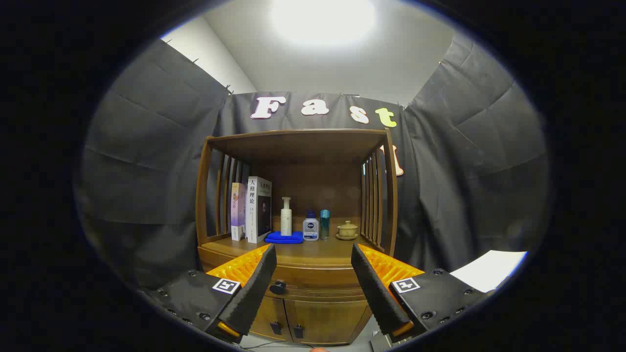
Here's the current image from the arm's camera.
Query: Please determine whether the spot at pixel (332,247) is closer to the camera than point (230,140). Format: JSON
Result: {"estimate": false}
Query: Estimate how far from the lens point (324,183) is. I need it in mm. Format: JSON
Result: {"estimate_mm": 722}
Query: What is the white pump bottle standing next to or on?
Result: The white pump bottle is by the folded blue item on the cabinet shelf.
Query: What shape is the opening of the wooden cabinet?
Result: Roughly rectangular
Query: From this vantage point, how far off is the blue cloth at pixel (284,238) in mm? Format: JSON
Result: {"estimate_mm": 533}
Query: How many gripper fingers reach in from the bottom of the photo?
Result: Two
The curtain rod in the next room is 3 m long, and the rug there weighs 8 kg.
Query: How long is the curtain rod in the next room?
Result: The curtain rod in the next room is 3 m long.
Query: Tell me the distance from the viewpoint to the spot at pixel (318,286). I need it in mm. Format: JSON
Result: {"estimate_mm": 311}
